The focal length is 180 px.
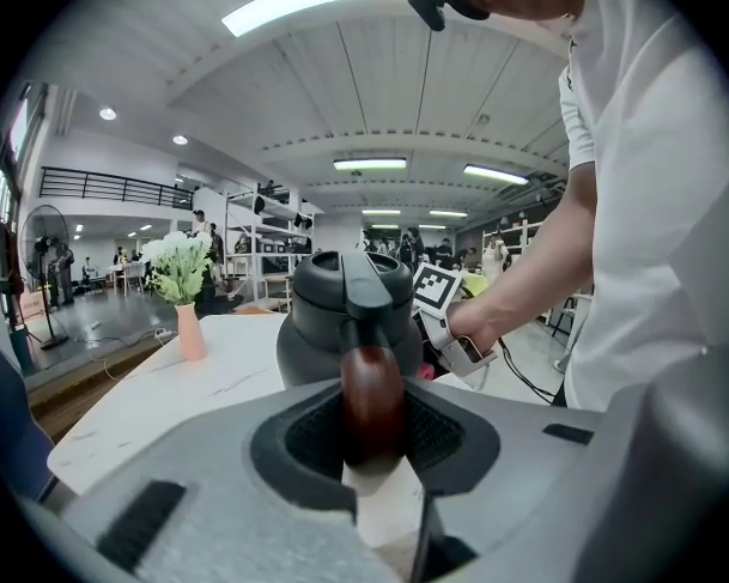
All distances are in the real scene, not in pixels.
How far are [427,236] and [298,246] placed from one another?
3.868 m

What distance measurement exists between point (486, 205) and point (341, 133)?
476.0cm

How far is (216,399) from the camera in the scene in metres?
0.229

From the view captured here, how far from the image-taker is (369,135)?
229.3 cm

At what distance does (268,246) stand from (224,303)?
49.67 inches

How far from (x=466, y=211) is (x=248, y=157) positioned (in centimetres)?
589.6

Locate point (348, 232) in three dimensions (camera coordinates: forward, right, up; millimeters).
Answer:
(5339, -480, 1792)

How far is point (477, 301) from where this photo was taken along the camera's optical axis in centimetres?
21.8

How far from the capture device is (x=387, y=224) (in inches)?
212.80

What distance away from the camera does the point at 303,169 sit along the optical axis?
133.06 inches

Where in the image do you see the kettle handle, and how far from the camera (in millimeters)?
[370,398], 73 millimeters

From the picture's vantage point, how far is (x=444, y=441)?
2.59 inches

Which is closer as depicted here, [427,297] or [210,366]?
[427,297]

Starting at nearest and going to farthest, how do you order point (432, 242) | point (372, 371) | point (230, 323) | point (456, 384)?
point (372, 371), point (456, 384), point (230, 323), point (432, 242)

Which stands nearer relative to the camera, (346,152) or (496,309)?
(496,309)

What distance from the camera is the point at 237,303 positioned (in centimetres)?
214.4

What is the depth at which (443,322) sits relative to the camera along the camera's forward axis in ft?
0.710

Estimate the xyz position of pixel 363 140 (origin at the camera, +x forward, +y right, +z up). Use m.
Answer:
(2.344, -0.033, 2.378)
